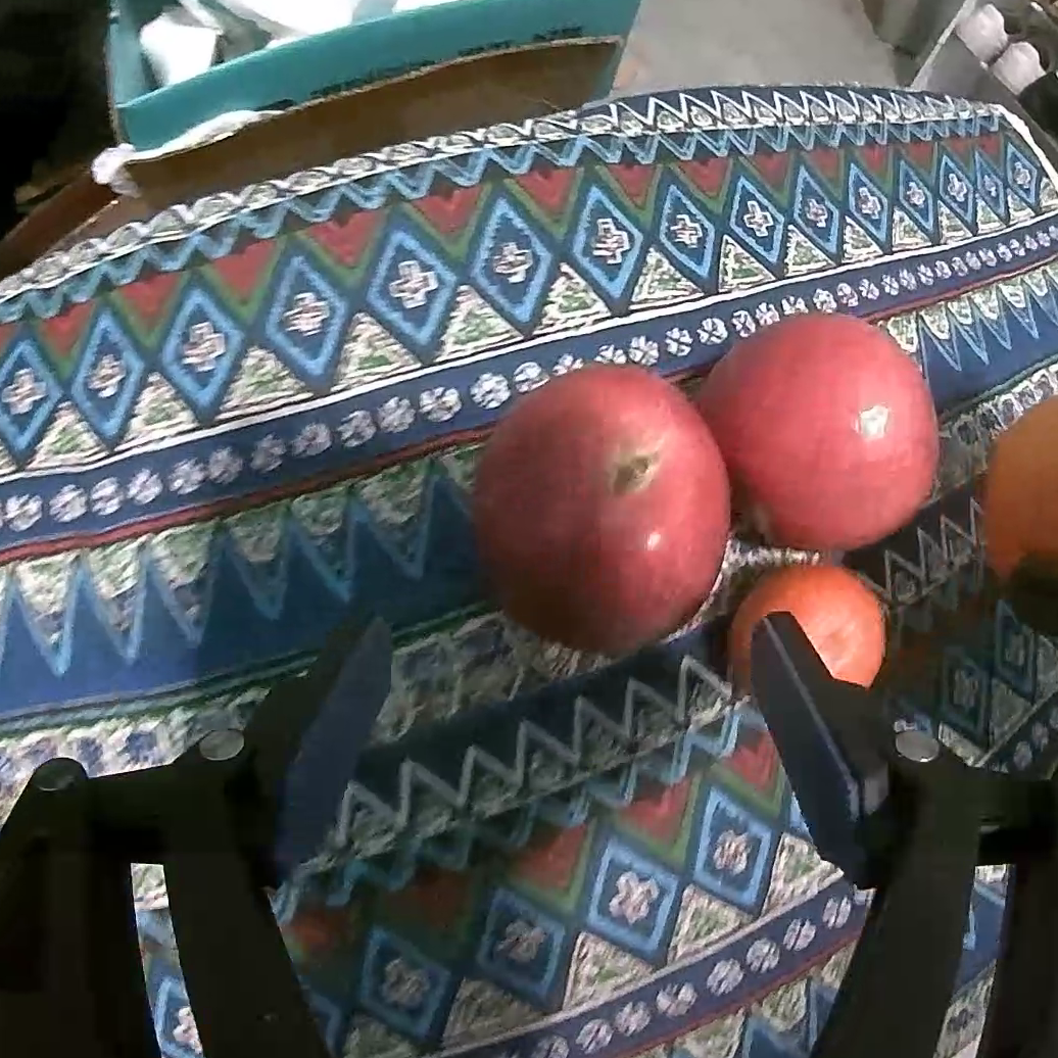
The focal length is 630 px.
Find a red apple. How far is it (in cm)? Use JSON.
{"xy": [602, 487], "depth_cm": 13.9}
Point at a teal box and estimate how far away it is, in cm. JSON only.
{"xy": [602, 3], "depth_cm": 33.6}
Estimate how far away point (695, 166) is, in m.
0.231
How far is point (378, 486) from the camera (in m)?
0.182
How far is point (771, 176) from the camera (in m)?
0.243
